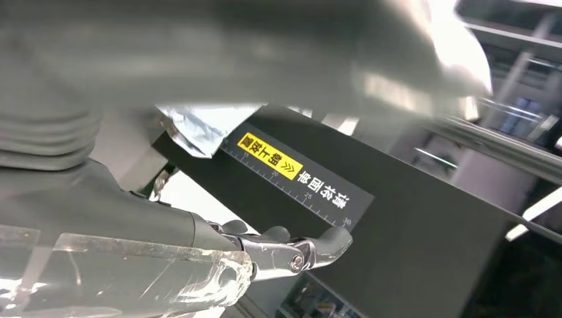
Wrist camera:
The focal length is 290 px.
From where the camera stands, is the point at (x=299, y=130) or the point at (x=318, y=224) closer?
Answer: The point at (x=318, y=224).
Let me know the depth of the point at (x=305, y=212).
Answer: ~29.4 centimetres.
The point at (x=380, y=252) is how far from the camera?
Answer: ~25.8 centimetres.
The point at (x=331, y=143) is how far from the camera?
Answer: ~32.6 centimetres.
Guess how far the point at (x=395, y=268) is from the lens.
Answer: ~24.8 centimetres.
